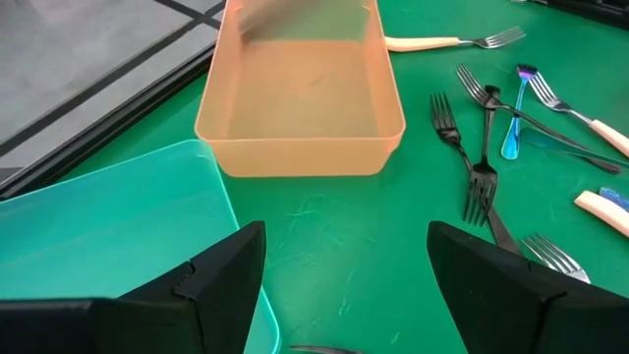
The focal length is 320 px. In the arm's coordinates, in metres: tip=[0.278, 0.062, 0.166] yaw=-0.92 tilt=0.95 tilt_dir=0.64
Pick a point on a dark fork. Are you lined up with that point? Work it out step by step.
Dark fork: at (444, 123)
Where the gripper would land if it went straight down: (326, 327)
Error right in the picture ≈ 0.138 m
Error up in the picture ≈ 0.214 m
Picture right, in the arm's axes = (cos(yaw), sin(yaw)) = (cos(-0.92), sin(-0.92)) = (0.606, -0.796)
Picture up, in the arm's axes = (-sin(yaw), cos(yaw)) = (0.796, 0.606)
Move = error right × picture right + error up × picture up = 0.138 × (0.606, -0.796) + 0.214 × (0.796, 0.606) = (0.254, 0.020) m
New position = tip + move = (0.278, 0.062) + (0.254, 0.020) = (0.532, 0.082) m
Distance to move = √(0.254² + 0.020²) = 0.255 m
Lined up (within 0.02 m)? 0.255 ≥ 0.02, so no
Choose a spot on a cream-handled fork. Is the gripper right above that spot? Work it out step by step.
Cream-handled fork: at (398, 44)
Where the gripper would land if it went straight down: (326, 327)
Error right in the picture ≈ 0.104 m
Error up in the picture ≈ 0.357 m
Picture right, in the arm's axes = (cos(yaw), sin(yaw)) = (cos(-0.92), sin(-0.92)) = (0.606, -0.796)
Picture up, in the arm's axes = (-sin(yaw), cos(yaw)) = (0.796, 0.606)
Move = error right × picture right + error up × picture up = 0.104 × (0.606, -0.796) + 0.357 × (0.796, 0.606) = (0.347, 0.134) m
New position = tip + move = (0.278, 0.062) + (0.347, 0.134) = (0.625, 0.196) m
Distance to move = √(0.347² + 0.134²) = 0.372 m
Lined up (within 0.02 m)? 0.372 ≥ 0.02, so no
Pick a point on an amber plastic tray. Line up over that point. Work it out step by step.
Amber plastic tray: at (300, 117)
Where the gripper would land if it went straight down: (326, 327)
Error right in the picture ≈ -0.028 m
Error up in the picture ≈ 0.226 m
Picture right, in the arm's axes = (cos(yaw), sin(yaw)) = (cos(-0.92), sin(-0.92)) = (0.606, -0.796)
Picture up, in the arm's axes = (-sin(yaw), cos(yaw)) = (0.796, 0.606)
Move = error right × picture right + error up × picture up = -0.028 × (0.606, -0.796) + 0.226 × (0.796, 0.606) = (0.163, 0.159) m
New position = tip + move = (0.278, 0.062) + (0.163, 0.159) = (0.441, 0.221) m
Distance to move = √(0.163² + 0.159²) = 0.228 m
Lined up before the move (within 0.02 m)? 0.228 ≥ 0.02, so no
